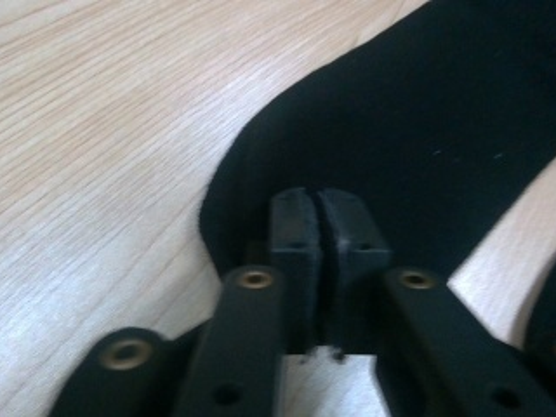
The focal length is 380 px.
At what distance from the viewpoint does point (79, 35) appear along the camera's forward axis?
0.133 meters

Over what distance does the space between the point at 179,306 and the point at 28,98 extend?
0.275 feet

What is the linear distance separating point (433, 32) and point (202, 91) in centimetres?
9.9

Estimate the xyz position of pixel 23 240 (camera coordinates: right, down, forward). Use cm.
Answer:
(-7.0, 0.9, 10.3)

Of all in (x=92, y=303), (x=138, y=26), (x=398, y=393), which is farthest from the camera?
(x=138, y=26)

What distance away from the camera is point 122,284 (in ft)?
0.336

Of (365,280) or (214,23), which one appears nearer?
(365,280)

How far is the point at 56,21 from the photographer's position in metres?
0.133

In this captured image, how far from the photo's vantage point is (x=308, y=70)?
141 millimetres

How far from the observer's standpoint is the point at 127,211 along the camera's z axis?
0.363 feet

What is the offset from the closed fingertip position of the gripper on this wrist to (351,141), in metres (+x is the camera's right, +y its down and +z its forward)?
(0.013, -0.028, 0.002)

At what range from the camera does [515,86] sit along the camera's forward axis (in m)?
0.150

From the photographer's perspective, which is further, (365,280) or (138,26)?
(138,26)

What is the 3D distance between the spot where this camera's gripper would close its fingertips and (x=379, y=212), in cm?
2.2

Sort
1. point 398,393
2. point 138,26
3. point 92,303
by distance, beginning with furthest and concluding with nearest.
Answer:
point 138,26, point 92,303, point 398,393

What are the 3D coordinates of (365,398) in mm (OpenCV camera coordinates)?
(23, 51, 100)

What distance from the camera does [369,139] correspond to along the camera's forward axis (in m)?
0.117

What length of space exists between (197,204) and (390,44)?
0.335 ft

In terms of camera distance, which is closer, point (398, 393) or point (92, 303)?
point (398, 393)

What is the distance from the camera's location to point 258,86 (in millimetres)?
135

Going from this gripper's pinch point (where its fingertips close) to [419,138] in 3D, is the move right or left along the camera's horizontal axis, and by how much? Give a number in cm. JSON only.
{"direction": "right", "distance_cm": 3.6}

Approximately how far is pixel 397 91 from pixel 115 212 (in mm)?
102

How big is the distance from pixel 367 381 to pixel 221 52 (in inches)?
4.70

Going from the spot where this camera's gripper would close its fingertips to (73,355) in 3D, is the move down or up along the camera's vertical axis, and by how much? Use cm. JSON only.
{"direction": "down", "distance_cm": 2.9}

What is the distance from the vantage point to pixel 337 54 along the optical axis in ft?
0.482

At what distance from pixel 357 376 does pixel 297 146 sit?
0.066m

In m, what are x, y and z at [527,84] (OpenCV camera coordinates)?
(0.101, -0.050, 0.152)
